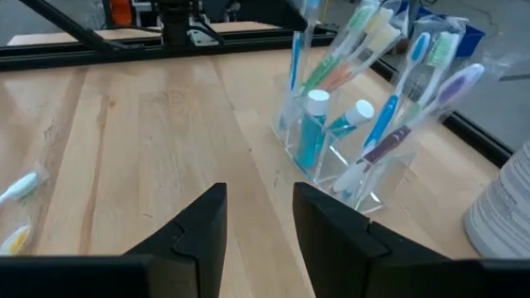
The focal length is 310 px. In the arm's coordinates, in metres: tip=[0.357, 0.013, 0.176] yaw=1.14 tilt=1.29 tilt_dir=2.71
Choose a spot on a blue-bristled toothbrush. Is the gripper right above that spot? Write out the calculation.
Blue-bristled toothbrush: pixel (415, 55)
Spot straight below the gripper: below the picture
Error right in the picture ~ 0.158 m
Error up in the picture ~ 0.193 m
Picture right, in the arm's axes = (cos(yaw), sin(yaw)) = (cos(1.14), sin(1.14)) = (0.418, 0.909)
Picture up, in the arm's axes = (-sin(yaw), cos(yaw)) = (-0.909, 0.418)
Move = error right * picture right + error up * picture up = 0.158 * (0.418, 0.909) + 0.193 * (-0.909, 0.418) = (-0.109, 0.224) m
New position = tip + move = (0.357, 0.013) + (-0.109, 0.224) = (0.248, 0.237) m
Distance to move = sqrt((-0.109)**2 + 0.224**2) = 0.249 m
Lined up (within 0.02 m)? 0.249 >= 0.02, so no
